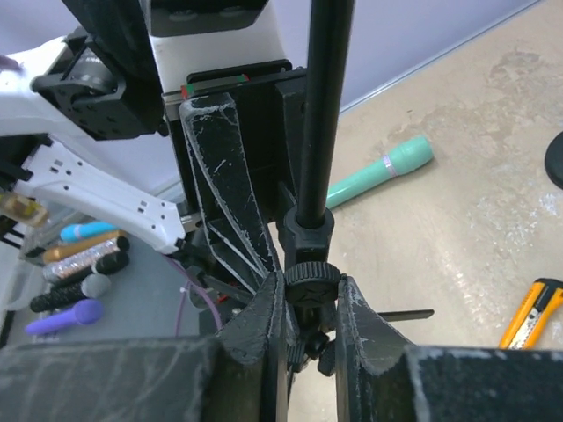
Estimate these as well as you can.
Operator: Under 300 millimeters from my fingertips to the yellow utility knife at (552, 292)? (yes/no)
Robot: no
